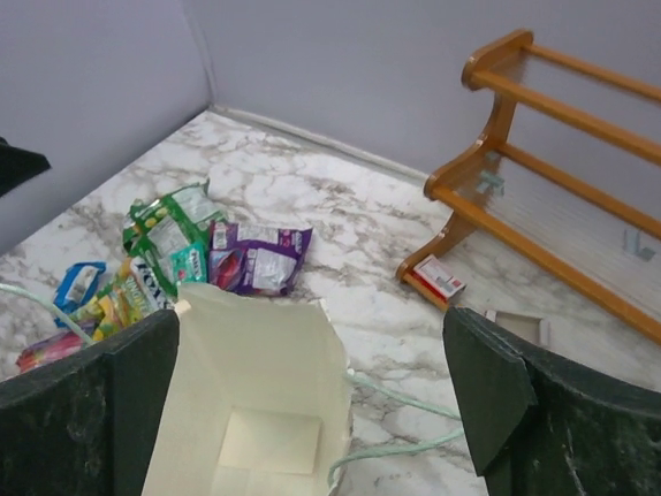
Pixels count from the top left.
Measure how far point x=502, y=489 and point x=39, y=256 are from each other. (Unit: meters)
Just about 0.833 m.
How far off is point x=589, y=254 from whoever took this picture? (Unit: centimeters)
Approximately 47.9 cm.
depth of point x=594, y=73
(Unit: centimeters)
Approximately 45.7 cm.
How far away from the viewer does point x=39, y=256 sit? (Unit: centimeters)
Maybe 74.8 cm.
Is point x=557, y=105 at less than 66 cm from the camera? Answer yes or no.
yes
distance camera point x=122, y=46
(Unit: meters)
Approximately 0.828 m.
